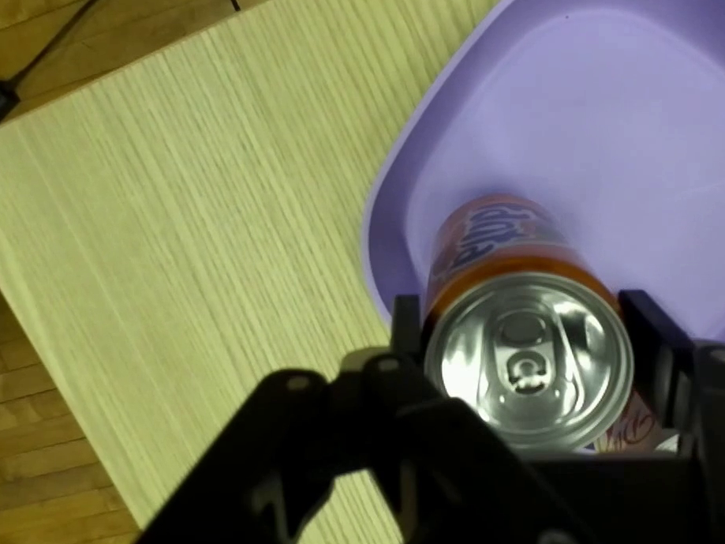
The distance from the camera to the spot at pixel (330, 89) is 26.1 centimeters.
The distance from the camera to the spot at pixel (446, 11) is 24.3 centimeters.
The distance from the camera to the spot at pixel (209, 266) is 29.5 centimeters.
The distance from the camera to the spot at pixel (20, 213) is 30.6 centimeters.
The distance from the camera to the spot at pixel (86, 508) is 126.1 centimeters.
The distance from the camera to the spot at pixel (49, 88) is 107.4 centimeters.
Relative to the camera, the spot at pixel (134, 340) sits at a depth of 31.4 centimeters.
The distance separating the spot at pixel (86, 508) and the spot at pixel (446, 11) is roughly 132.8 centimeters.
